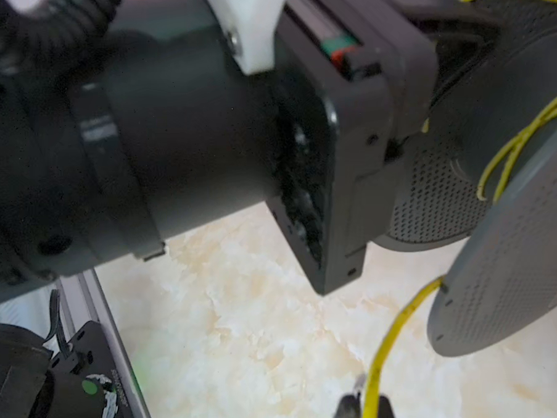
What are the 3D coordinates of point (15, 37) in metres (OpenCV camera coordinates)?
(-0.041, -0.026, 0.076)

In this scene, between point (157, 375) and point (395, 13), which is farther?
point (157, 375)

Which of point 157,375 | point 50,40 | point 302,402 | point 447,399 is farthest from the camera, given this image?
point 157,375

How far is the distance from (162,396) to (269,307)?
12.4 centimetres

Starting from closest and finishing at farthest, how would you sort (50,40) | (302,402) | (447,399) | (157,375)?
(50,40), (447,399), (302,402), (157,375)

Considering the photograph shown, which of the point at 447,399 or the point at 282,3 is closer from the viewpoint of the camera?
the point at 282,3

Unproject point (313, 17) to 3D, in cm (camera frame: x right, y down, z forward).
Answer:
(0.8, -3.8, 8.7)

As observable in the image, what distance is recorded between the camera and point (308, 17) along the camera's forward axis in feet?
0.28

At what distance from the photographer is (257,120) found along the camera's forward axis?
0.10 m

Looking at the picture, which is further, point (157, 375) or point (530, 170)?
point (157, 375)

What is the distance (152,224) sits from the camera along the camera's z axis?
0.332 feet

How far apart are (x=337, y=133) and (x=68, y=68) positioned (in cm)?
5.5

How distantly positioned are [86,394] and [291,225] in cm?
37.2

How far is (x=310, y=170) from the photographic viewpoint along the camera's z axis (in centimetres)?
9.2

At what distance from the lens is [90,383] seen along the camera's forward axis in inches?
16.89

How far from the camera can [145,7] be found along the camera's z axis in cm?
9.8

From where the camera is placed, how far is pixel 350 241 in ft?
0.33

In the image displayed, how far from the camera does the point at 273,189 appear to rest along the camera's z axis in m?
0.11

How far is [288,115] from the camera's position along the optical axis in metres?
0.09

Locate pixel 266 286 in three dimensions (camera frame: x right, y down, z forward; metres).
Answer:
(-0.008, 0.068, 0.409)

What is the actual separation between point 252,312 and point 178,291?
10.5cm

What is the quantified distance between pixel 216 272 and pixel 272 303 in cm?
8.5

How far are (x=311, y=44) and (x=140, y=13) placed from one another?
0.133 feet
